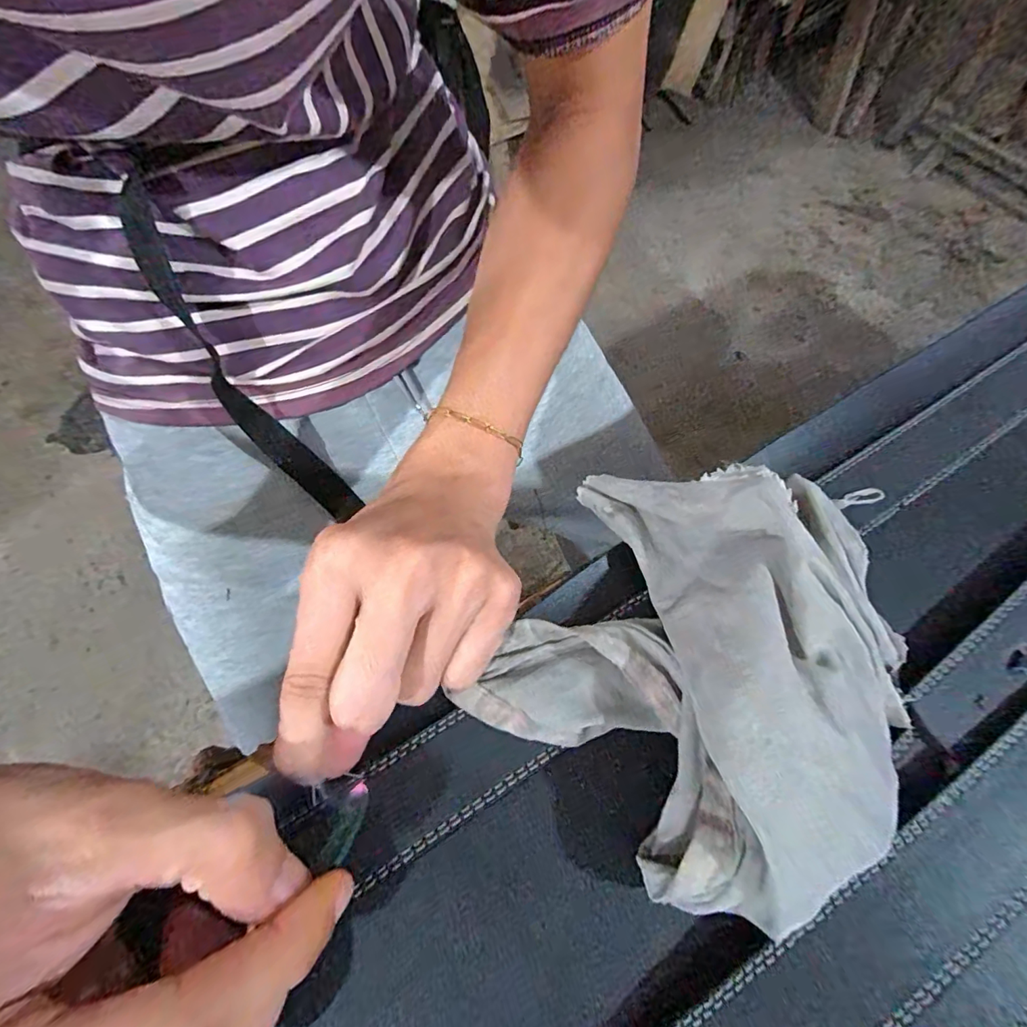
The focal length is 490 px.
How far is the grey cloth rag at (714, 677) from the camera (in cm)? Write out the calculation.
Opposite edges: (773, 472), (776, 944)
True size ≈ 16.2 cm
Apparent size = √((776 - 773)² + (944 - 472)²) = 472 px
Distance from the camera = focal length × true size / apparent size = 490 × 16.2 / 472 = 16.8 cm
